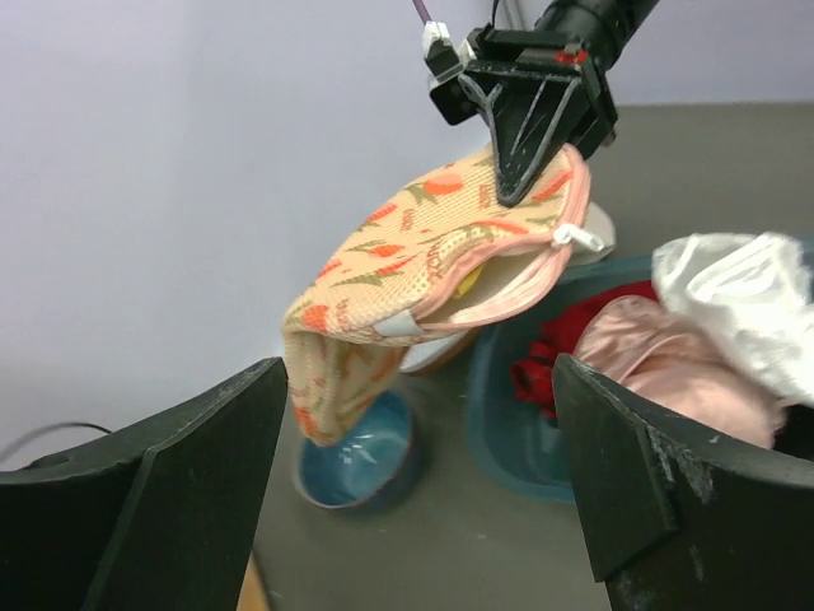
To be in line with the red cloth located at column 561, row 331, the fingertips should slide 15cm to the right.
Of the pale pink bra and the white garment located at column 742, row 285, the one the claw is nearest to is the pale pink bra.
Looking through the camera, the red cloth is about 53cm away.
